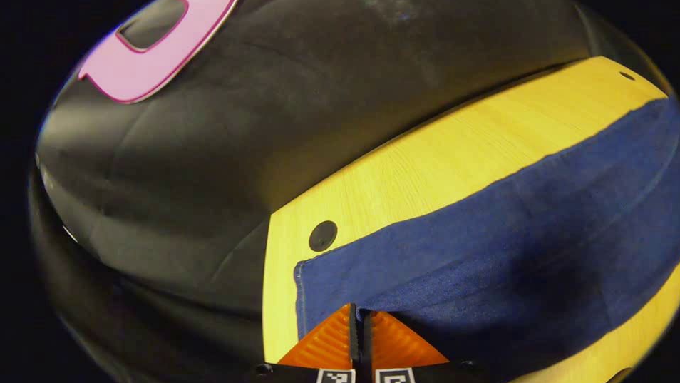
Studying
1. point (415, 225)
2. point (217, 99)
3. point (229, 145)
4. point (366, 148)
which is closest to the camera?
point (415, 225)

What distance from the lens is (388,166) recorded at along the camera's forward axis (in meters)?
0.344

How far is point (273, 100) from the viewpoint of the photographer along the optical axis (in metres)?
0.289

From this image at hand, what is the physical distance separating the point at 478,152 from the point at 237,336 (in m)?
0.741

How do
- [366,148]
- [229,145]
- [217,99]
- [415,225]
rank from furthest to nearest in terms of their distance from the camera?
1. [366,148]
2. [229,145]
3. [217,99]
4. [415,225]

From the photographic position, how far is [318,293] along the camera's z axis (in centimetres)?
24.2

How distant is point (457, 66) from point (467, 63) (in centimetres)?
2.2

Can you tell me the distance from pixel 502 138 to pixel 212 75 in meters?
0.400

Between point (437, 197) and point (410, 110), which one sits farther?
point (410, 110)

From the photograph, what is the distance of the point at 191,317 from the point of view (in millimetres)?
420

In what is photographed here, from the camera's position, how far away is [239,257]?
0.513 meters

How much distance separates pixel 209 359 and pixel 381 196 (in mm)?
622

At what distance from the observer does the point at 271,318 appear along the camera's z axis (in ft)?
0.882

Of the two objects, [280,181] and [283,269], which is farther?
[280,181]

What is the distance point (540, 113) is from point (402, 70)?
0.224 meters

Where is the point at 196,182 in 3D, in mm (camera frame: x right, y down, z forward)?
(-260, -26, 355)

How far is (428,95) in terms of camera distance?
1.049 ft

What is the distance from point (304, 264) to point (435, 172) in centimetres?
22.4

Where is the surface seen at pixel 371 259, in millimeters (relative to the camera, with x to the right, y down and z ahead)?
(33, 81, 227)

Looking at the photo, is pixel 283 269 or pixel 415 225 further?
pixel 283 269

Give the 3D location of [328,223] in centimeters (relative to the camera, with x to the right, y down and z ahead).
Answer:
(-1.7, 5.4, 33.7)

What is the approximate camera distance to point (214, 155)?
328 mm

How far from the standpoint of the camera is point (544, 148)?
187mm
